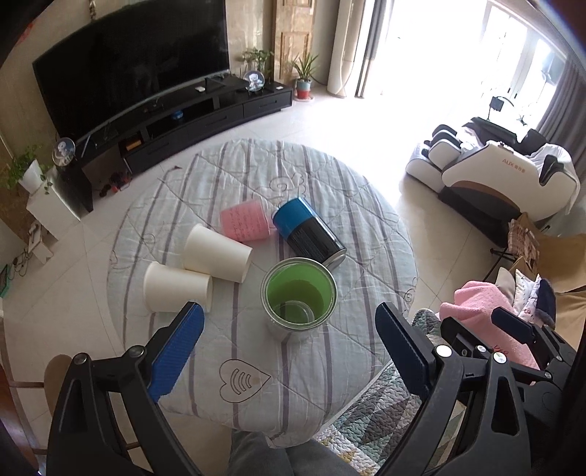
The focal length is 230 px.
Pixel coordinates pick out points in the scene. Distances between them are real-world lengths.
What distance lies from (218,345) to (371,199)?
37.1 cm

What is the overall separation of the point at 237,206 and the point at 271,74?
6.908 feet

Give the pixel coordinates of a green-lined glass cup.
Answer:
[298,295]

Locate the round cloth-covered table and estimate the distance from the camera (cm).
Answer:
(330, 367), 26.6 cm

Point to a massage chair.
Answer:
(493,171)

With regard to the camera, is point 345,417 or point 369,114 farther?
point 369,114

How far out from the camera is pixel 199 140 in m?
1.552

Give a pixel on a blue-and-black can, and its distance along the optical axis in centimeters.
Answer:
[310,234], 30.6 centimeters

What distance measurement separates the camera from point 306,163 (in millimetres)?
460

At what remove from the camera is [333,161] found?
0.472 metres

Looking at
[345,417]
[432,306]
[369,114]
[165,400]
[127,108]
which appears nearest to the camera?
[165,400]

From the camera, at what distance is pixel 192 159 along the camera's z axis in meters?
0.458

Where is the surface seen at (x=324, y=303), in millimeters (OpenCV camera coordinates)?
(35, 59, 207)

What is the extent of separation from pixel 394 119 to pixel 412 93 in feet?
2.797

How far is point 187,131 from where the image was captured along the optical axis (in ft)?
4.641

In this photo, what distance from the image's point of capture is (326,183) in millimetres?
433

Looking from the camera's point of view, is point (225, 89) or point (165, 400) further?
point (225, 89)

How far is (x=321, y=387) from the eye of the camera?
251 millimetres

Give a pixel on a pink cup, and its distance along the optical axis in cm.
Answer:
(245, 222), 32.1 cm

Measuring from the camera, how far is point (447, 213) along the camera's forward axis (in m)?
1.371

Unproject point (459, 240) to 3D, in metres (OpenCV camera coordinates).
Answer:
(1.209, -0.003, 1.254)

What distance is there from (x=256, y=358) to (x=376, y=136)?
2045mm
